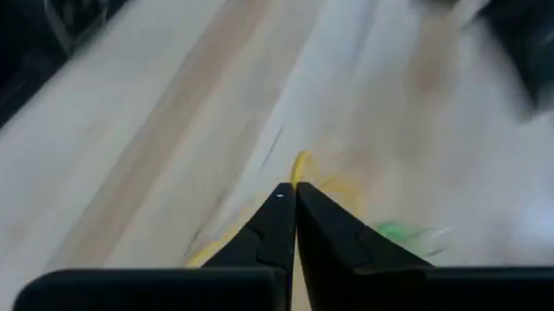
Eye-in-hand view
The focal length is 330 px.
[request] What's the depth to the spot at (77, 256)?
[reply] Roughly 7.2 inches from the viewpoint.
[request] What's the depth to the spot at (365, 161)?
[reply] Roughly 9.7 inches from the viewpoint.
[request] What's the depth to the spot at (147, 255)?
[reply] Roughly 7.5 inches from the viewpoint.
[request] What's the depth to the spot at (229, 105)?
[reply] Roughly 9.4 inches from the viewpoint.
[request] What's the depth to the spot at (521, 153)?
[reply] Roughly 11.1 inches from the viewpoint.
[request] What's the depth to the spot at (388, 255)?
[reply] Roughly 2.5 inches from the viewpoint.
